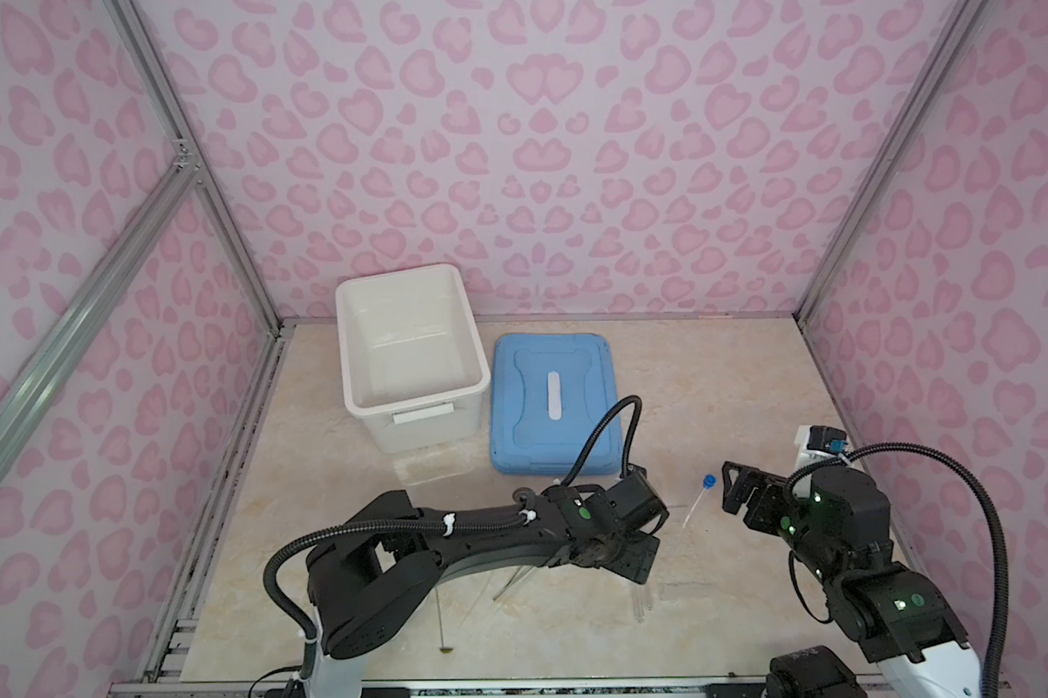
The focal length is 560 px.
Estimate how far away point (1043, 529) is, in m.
0.73
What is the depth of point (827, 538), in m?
0.56
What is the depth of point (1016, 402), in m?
0.77
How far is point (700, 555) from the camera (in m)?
0.89
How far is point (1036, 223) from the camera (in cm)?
73.1
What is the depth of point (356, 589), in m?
0.48
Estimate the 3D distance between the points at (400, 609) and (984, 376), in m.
0.88
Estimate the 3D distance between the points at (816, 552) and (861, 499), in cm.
8.9
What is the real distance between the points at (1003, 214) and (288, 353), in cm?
125.2
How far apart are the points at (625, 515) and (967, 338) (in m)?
0.63
